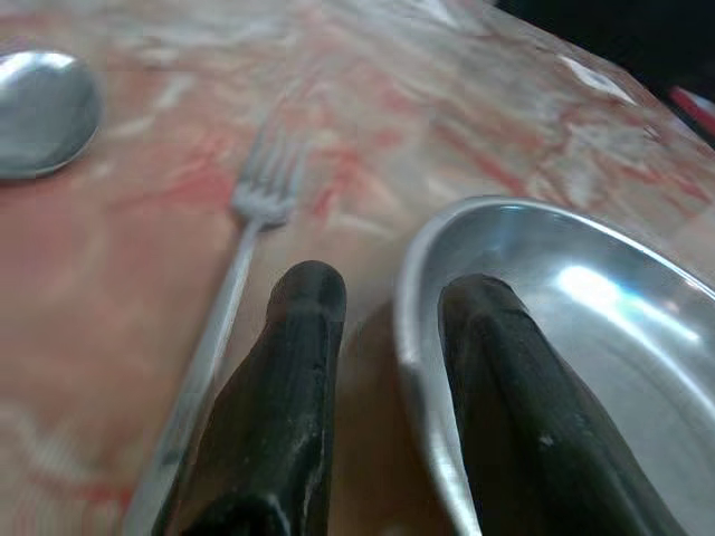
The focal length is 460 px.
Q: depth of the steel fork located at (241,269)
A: It's 15.5 cm away.
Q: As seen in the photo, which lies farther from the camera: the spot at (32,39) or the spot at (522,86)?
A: The spot at (522,86) is more distant.
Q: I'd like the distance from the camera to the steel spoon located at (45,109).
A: Looks like 15.1 cm.
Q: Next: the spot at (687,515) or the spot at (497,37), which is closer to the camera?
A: The spot at (687,515), it seems.
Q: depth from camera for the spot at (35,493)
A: The depth is 9.5 cm.
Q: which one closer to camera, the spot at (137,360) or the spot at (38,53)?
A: The spot at (137,360) is nearer the lens.
